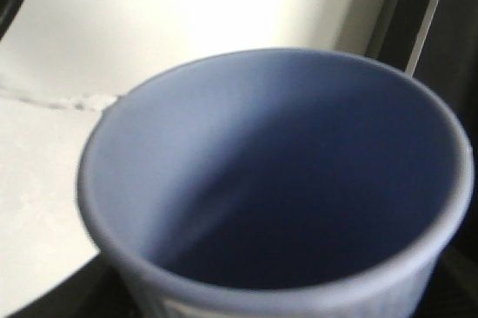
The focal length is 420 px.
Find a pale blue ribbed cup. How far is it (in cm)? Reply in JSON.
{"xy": [278, 192], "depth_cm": 13.6}
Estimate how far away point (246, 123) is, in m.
0.123
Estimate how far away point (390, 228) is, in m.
0.113
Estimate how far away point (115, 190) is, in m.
0.091
